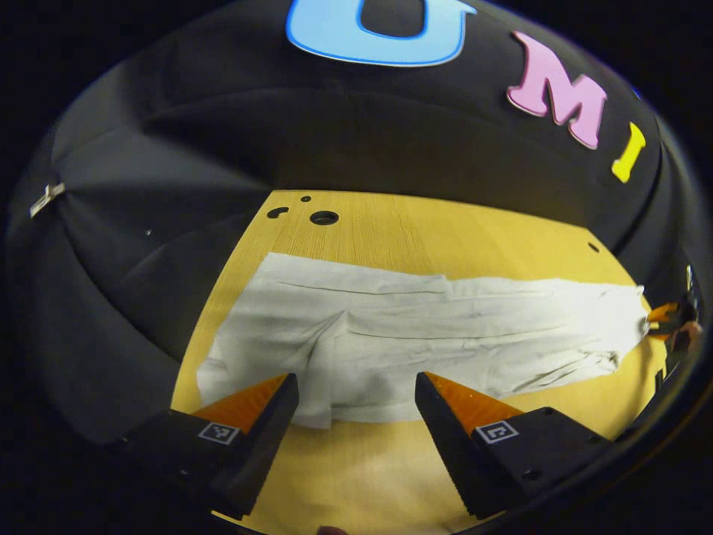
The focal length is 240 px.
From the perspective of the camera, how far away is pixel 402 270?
0.345 meters

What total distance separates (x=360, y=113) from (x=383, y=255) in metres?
0.300

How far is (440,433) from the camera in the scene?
0.272 feet

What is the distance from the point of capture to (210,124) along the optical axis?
0.315m

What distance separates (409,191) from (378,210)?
4.47 inches

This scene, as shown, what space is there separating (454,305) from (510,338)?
9.6 cm

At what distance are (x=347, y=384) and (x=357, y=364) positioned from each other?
2.7 centimetres

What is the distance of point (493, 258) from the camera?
393mm

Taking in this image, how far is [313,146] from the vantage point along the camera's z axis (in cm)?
41.2

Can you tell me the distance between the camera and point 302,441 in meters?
0.149

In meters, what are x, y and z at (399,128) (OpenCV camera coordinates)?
(0.083, -0.304, 0.381)

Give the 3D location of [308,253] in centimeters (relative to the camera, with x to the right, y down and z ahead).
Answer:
(-7.4, -2.5, 36.1)

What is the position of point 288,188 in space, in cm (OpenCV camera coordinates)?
(-15.9, -21.1, 51.5)

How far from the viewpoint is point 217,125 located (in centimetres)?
32.1

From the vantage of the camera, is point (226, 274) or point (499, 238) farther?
point (499, 238)

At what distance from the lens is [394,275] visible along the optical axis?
13.12 inches

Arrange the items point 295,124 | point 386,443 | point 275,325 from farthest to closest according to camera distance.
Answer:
point 295,124 > point 275,325 > point 386,443

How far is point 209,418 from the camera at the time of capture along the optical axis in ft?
0.219

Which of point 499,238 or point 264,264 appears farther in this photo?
point 499,238

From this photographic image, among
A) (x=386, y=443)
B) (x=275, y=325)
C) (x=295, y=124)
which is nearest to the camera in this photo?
(x=386, y=443)

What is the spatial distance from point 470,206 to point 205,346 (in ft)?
2.175

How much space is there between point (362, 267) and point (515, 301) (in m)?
0.245

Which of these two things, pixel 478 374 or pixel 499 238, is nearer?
pixel 478 374
